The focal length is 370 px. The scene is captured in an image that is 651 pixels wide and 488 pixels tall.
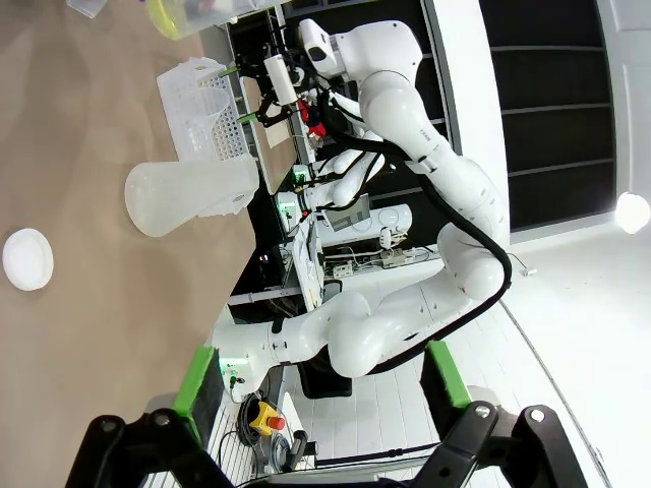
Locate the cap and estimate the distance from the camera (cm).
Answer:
[27, 259], 24.2 cm

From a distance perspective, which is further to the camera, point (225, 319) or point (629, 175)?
point (629, 175)

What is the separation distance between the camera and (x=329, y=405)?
10.067ft

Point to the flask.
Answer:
(188, 194)

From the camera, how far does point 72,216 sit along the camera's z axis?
1.046ft

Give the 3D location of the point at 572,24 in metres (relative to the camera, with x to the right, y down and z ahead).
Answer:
(3.442, -3.138, 3.566)

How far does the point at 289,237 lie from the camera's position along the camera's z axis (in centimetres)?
201.8

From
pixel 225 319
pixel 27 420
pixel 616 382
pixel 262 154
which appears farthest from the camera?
pixel 616 382

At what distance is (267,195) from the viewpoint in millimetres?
1852

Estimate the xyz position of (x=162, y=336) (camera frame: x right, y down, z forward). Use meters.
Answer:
(-0.217, 0.114, 0.452)

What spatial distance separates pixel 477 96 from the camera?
3.934 m

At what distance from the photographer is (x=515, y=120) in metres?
4.113

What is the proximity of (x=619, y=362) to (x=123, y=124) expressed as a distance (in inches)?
153.05

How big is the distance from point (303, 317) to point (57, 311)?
63.8 centimetres

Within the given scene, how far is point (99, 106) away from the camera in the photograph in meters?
0.377

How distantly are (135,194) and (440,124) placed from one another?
14.455 feet

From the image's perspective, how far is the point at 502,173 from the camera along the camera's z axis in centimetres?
431.6

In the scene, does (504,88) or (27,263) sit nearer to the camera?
(27,263)

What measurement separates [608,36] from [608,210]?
2812mm
